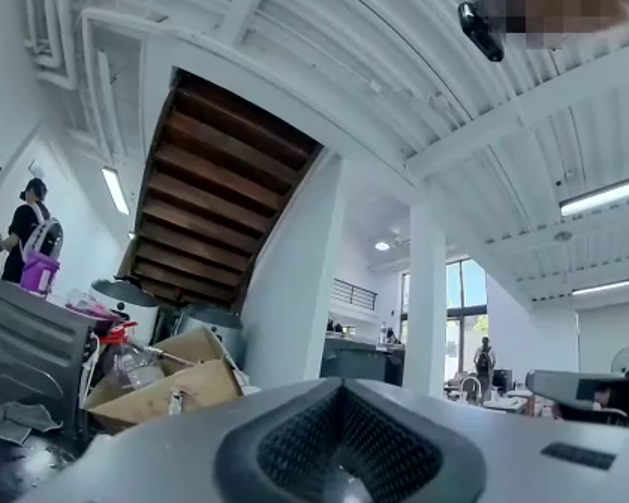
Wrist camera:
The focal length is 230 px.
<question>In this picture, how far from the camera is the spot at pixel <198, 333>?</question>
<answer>1.13 m</answer>
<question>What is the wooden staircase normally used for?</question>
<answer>Walking between floors</answer>
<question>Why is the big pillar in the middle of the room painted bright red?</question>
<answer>It isn't red; the pillar is white.</answer>
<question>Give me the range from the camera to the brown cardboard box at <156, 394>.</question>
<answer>0.60 m</answer>
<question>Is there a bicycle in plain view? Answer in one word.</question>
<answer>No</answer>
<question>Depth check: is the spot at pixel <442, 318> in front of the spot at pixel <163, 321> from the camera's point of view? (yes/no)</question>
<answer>Yes</answer>
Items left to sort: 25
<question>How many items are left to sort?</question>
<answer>25 items</answer>
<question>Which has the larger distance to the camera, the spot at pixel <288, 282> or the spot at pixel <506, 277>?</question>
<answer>The spot at pixel <506, 277></answer>
